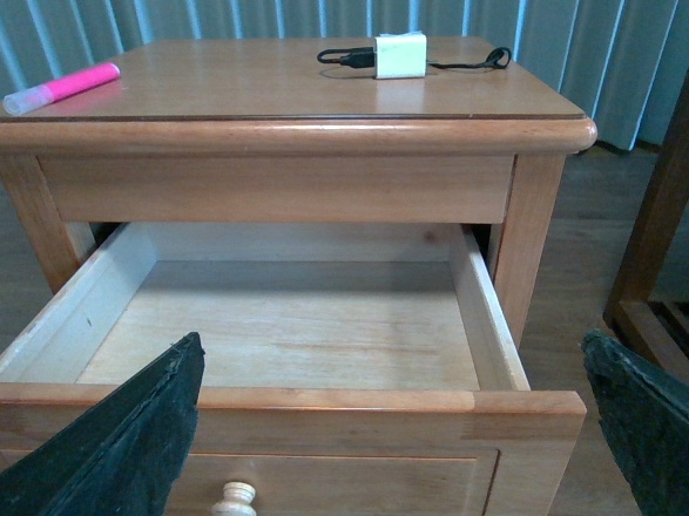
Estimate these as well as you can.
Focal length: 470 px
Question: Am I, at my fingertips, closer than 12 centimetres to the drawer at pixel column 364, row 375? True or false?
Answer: false

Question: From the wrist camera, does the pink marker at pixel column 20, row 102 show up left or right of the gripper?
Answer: left

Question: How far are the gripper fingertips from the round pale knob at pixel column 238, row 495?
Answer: 21.3 centimetres

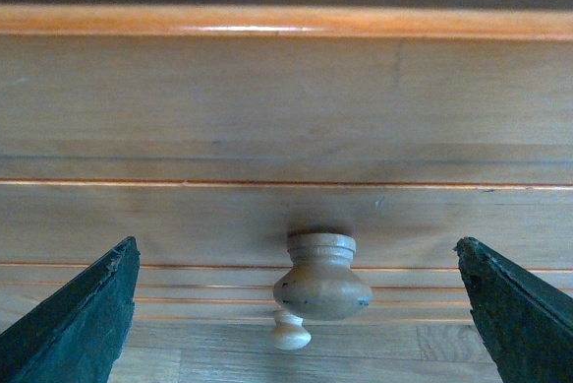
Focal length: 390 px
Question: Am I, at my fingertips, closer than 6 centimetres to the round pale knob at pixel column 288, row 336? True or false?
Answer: false

